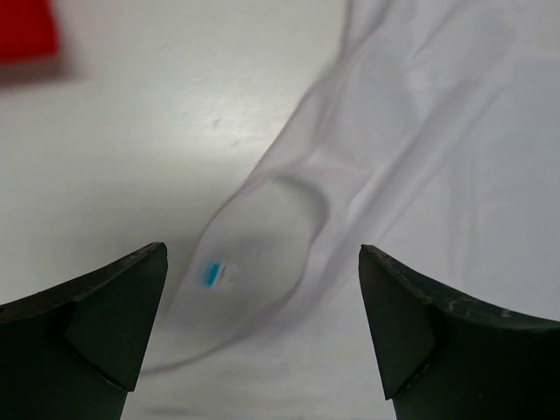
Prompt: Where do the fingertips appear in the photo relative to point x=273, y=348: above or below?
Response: above

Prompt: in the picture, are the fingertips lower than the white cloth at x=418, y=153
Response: yes

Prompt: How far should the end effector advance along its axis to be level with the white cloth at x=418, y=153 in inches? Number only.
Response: 4.9

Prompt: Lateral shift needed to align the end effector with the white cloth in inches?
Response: right by 4.7

